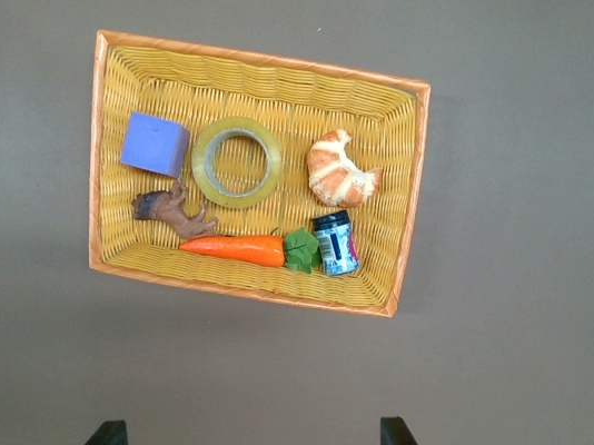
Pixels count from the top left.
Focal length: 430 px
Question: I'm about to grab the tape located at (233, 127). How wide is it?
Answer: About 11.4 cm across.

